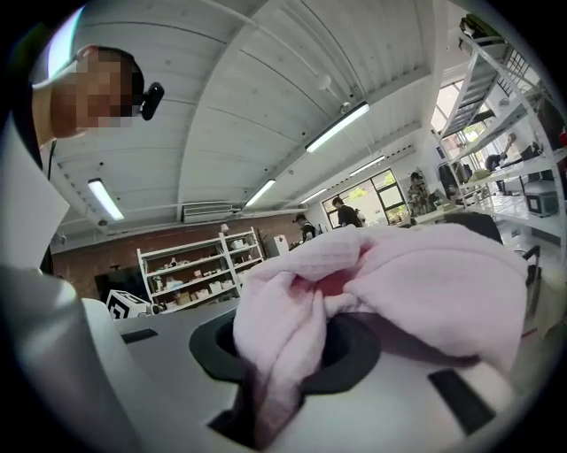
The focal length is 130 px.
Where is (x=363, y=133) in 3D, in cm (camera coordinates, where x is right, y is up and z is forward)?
(192.7, 238.8, 264.7)

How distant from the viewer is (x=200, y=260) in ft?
10.116

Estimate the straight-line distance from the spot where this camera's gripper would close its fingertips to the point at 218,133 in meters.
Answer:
2.390

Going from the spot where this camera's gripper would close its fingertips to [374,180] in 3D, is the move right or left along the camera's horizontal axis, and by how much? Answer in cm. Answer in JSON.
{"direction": "right", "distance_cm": 365.5}

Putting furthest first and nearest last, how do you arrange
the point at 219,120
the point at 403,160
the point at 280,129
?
the point at 403,160
the point at 280,129
the point at 219,120

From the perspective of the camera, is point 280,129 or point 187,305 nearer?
point 280,129

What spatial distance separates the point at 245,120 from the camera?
1.633 metres

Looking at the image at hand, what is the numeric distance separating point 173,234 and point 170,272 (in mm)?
1105

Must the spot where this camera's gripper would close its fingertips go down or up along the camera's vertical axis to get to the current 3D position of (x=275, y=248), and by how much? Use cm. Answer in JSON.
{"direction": "down", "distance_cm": 69.1}

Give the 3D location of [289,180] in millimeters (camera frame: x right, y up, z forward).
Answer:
(90, 1537, 4083)

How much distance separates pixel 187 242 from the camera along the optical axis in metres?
3.471

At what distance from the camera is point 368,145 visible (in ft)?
10.678

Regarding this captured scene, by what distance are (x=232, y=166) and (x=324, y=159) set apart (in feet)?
8.233

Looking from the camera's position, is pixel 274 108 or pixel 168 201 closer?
pixel 274 108

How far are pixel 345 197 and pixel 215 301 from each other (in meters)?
6.201

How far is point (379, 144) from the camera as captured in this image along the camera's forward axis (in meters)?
3.092

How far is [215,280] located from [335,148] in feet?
16.340

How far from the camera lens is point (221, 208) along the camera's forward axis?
3757 millimetres

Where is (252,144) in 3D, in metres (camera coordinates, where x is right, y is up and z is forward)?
(-0.627, 1.537, 2.172)

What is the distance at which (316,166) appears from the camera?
12.396 ft

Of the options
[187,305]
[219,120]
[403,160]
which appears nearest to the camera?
[219,120]

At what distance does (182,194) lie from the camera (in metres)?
2.430

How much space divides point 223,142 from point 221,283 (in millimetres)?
3298

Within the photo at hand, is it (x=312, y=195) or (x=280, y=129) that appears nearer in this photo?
(x=280, y=129)

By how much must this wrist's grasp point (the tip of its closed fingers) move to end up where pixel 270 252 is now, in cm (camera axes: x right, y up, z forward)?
(-60.8, -88.8, 504.8)

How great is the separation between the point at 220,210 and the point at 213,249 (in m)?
1.263

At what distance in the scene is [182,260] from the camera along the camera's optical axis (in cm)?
317.3
